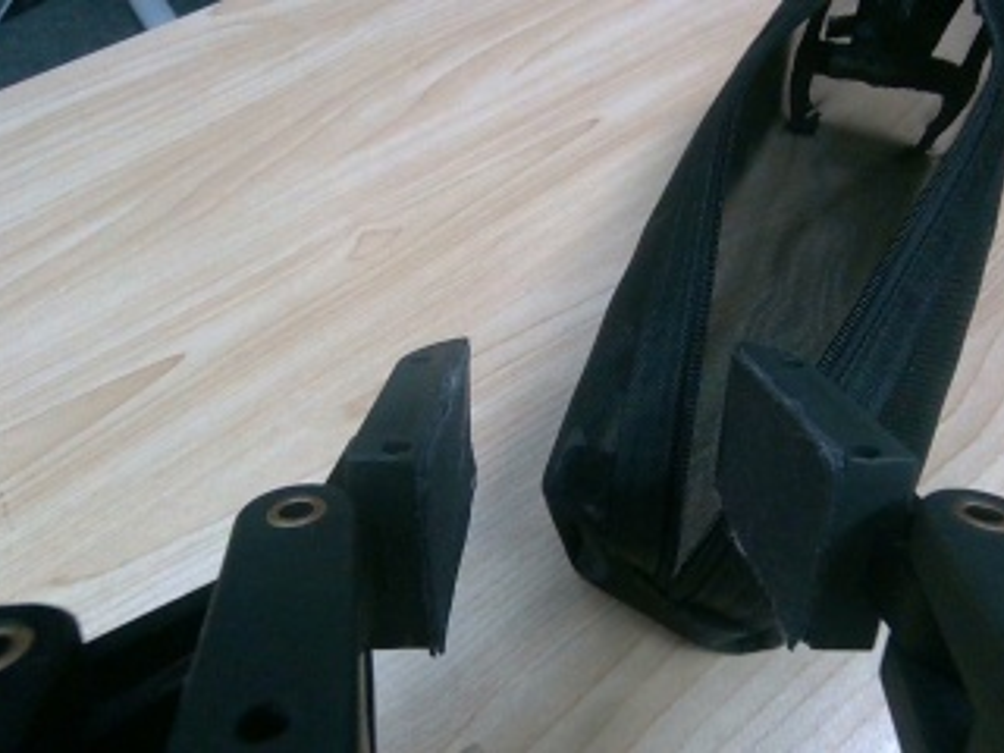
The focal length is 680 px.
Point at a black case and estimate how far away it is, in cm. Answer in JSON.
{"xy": [773, 268], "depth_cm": 22.5}
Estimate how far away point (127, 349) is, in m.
0.225
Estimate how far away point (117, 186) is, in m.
0.268
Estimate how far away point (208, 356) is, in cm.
22.2
